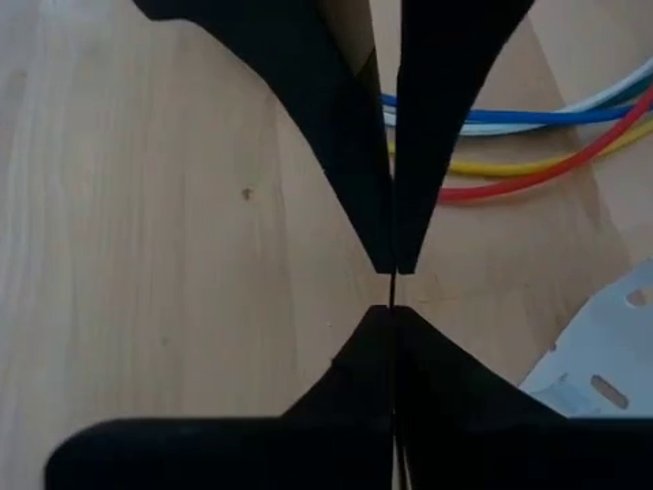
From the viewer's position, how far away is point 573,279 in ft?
0.51

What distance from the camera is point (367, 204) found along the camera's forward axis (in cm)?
10.2

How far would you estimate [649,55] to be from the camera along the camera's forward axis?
0.19 metres

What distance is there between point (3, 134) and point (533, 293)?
253 millimetres

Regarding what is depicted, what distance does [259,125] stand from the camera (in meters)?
0.20

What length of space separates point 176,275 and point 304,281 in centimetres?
5.2

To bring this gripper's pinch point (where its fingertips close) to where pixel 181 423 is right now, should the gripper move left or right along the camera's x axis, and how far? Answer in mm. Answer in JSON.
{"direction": "left", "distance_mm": 29}

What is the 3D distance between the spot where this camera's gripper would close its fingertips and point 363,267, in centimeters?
6.3

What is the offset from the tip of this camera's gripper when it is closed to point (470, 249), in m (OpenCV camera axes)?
(0.038, -0.018, 0.059)

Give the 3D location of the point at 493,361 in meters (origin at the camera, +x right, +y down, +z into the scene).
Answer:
(0.059, 0.041, 0.150)

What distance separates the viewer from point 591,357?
0.14 m

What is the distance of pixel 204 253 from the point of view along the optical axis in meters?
0.18

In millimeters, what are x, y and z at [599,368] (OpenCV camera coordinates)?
(93, 42, 142)

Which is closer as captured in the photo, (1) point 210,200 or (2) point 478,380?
(2) point 478,380

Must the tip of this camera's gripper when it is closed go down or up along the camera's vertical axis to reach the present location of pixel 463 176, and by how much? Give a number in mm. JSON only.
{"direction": "up", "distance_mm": 49}

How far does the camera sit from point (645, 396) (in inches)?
5.40

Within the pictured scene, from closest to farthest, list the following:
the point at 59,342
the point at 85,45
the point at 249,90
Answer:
the point at 59,342
the point at 249,90
the point at 85,45

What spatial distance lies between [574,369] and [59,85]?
26.7cm

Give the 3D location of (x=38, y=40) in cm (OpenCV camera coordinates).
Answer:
(-15.4, -11.0, 24.7)

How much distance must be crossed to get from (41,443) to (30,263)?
0.07 m

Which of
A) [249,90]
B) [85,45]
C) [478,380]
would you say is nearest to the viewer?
[478,380]

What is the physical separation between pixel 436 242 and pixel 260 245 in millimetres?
70

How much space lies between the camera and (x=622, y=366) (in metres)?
0.14

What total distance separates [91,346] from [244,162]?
0.10 m

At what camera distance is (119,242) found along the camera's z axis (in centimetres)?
19.1

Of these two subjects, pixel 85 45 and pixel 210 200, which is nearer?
pixel 210 200

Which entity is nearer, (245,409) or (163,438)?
(163,438)
